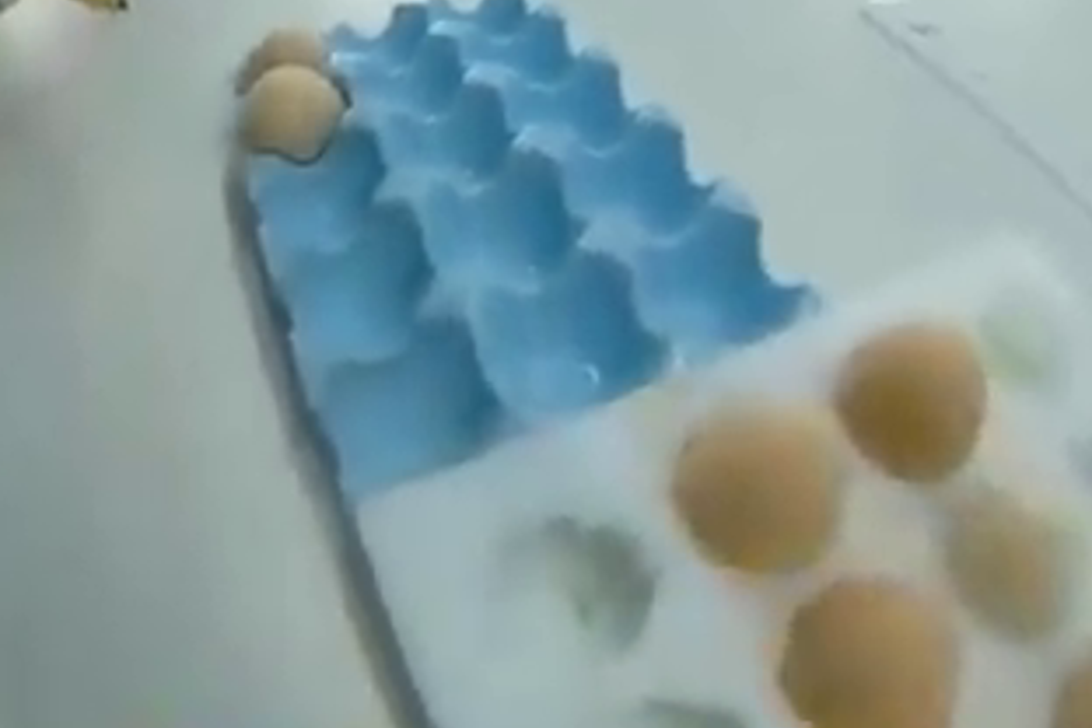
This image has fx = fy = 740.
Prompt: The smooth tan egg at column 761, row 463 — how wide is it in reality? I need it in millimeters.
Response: I'd say 40 mm.

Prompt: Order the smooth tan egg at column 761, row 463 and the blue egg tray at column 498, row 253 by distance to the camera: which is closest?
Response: The smooth tan egg is in front.

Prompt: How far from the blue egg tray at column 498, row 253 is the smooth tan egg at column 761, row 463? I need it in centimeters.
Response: Around 10.6 cm.

